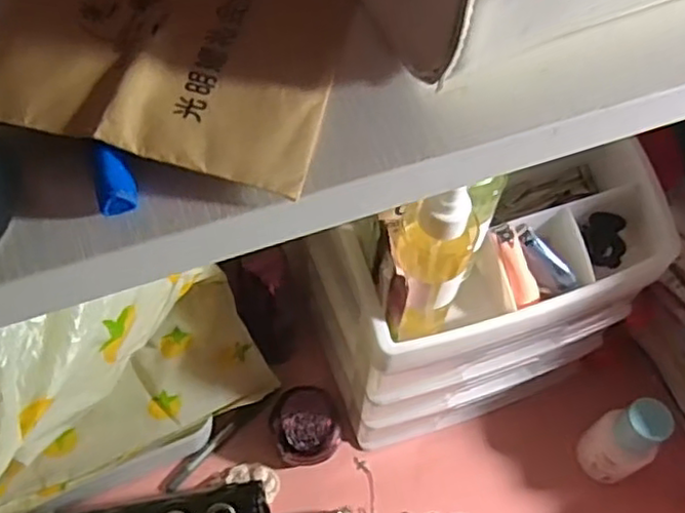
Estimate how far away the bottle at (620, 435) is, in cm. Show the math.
Edge pixels: (580, 466), (671, 411)
Real size ≈ 9.2 cm
Apparent size = sqrt((671 - 580)^2 + (466 - 411)^2) = 106 px
Focal length ≈ 670 px
Depth = focal length * real size / apparent size = 670 * 9.2 / 106 = 58.2 cm
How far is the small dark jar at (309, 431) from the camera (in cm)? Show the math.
Edge pixels: (305, 386), (305, 465)
Real size ≈ 7.1 cm
Apparent size = 465 - 386 = 79 px
Depth = focal length * real size / apparent size = 670 * 7.1 / 79 = 60.2 cm
